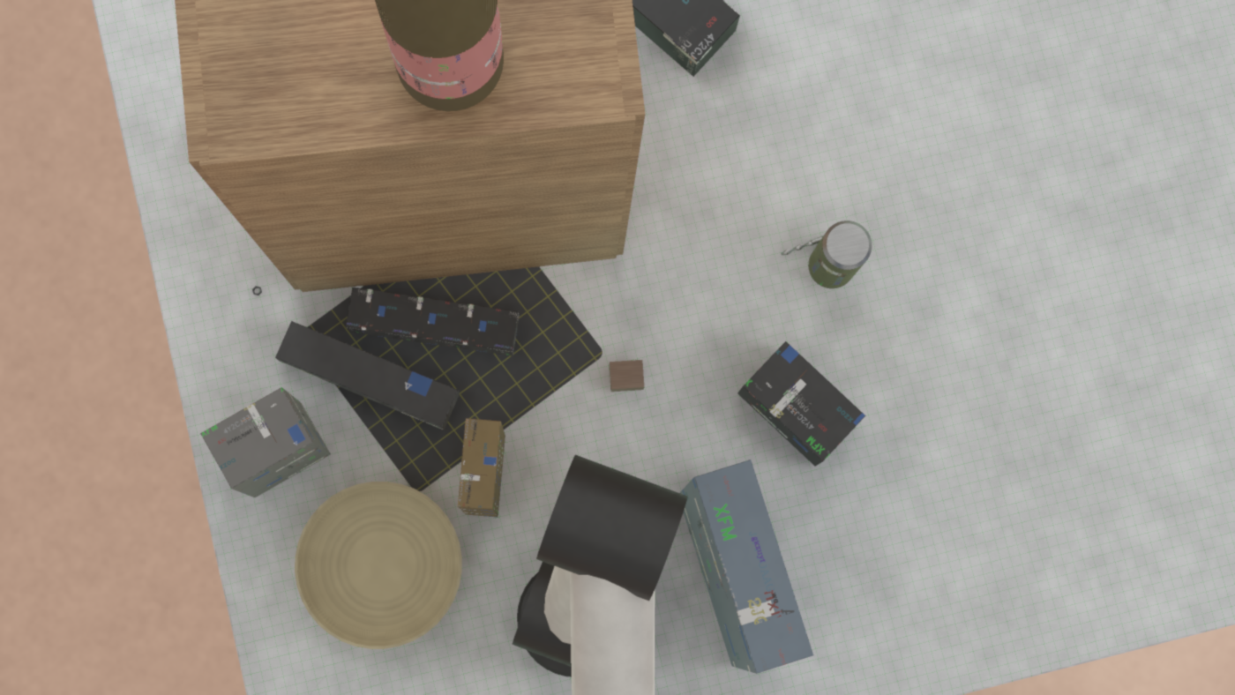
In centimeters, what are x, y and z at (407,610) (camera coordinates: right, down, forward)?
(-23.0, 28.7, 217.3)

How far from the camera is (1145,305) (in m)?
2.25

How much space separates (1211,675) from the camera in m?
3.11

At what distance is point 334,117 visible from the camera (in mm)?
1608

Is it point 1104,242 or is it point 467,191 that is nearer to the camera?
point 467,191

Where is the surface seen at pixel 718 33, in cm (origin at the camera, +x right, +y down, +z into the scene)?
(11.2, -34.9, 221.3)

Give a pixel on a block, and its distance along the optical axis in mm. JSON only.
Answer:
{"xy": [626, 376], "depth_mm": 2195}

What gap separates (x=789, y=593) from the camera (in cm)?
191.0

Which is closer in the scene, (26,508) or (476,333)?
(476,333)

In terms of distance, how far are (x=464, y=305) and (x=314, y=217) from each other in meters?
0.37

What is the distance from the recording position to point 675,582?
219.3cm

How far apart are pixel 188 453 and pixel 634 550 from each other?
156.4 cm

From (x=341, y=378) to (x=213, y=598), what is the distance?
1.03 m

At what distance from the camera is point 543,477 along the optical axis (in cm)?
220.5

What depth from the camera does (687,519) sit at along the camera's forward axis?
7.113 ft

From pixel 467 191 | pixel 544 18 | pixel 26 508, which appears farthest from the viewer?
pixel 26 508

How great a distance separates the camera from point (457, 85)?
60.47 inches

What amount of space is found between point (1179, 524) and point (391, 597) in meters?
0.88
